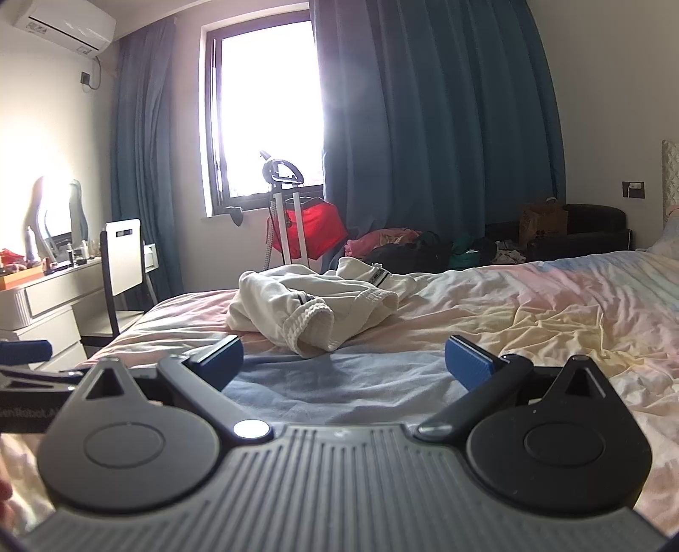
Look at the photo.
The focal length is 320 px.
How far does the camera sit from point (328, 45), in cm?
159.5 cm
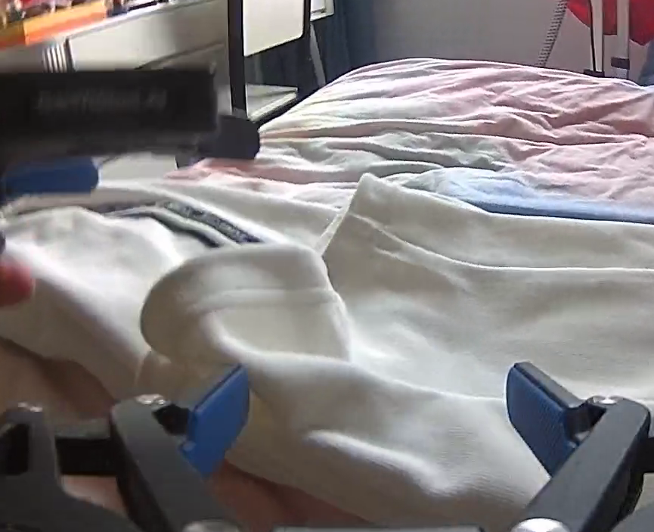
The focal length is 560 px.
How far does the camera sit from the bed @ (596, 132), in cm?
57.7 cm
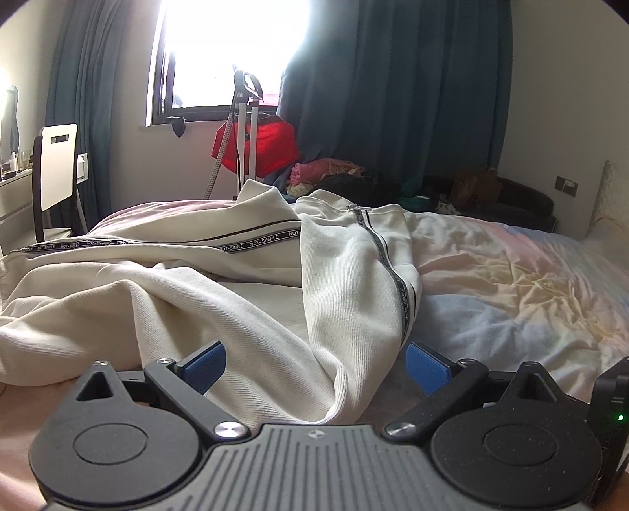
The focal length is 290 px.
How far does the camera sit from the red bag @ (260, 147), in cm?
124.5 cm
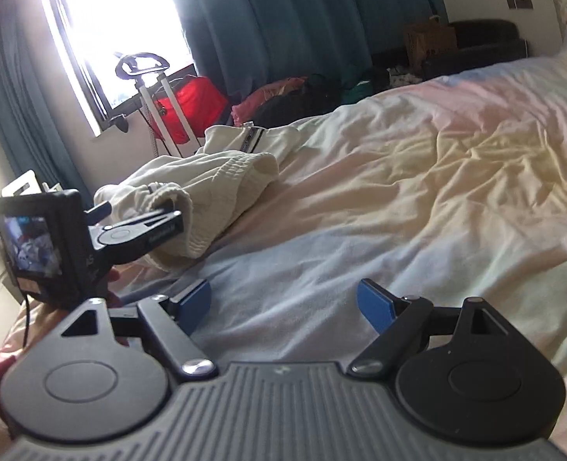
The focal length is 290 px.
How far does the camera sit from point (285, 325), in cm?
22.1 cm
